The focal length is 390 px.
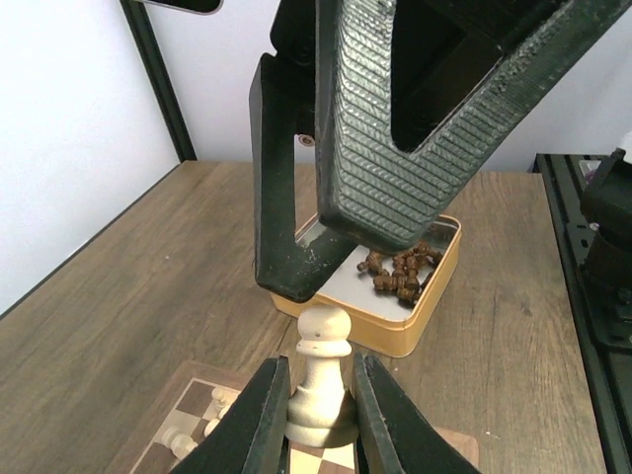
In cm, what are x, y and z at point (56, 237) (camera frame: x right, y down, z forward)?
(-43.5, -0.5, 63.2)

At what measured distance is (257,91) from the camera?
12.3 cm

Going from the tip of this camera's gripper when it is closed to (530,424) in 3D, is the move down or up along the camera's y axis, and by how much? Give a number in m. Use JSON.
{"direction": "down", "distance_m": 0.123}

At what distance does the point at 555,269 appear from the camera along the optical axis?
1.522ft

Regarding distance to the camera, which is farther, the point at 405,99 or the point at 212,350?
the point at 212,350

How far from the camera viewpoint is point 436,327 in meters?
0.42

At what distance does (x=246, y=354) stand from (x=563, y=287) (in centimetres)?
36.8

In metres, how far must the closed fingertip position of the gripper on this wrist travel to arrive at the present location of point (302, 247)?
0.04

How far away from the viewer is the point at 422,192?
0.06 meters

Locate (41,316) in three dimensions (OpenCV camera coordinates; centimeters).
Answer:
(-37.8, 10.3, 51.9)

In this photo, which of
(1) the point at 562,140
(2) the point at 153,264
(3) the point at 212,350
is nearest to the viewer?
(3) the point at 212,350

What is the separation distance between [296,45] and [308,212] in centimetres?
50.0

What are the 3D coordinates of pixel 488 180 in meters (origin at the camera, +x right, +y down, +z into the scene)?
(0.278, -0.099, 0.636)

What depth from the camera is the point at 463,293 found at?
0.45m

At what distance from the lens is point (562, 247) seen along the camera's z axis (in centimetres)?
48.7

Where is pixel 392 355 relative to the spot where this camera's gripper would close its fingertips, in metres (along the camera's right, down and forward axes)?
(0.074, 0.084, 0.303)

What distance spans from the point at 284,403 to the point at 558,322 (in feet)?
1.39

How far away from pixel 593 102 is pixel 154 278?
2.379ft

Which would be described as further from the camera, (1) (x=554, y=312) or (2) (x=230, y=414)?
(1) (x=554, y=312)

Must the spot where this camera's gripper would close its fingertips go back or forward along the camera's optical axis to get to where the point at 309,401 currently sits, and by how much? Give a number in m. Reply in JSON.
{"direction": "back", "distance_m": 0.026}

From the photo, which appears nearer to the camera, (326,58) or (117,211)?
(326,58)

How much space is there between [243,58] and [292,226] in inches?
28.70

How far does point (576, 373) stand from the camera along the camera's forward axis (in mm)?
359

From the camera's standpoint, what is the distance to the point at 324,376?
3.18 inches

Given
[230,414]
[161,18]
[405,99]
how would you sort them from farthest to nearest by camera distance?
[161,18]
[405,99]
[230,414]

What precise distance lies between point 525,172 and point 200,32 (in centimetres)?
66.1

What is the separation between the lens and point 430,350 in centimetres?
40.0
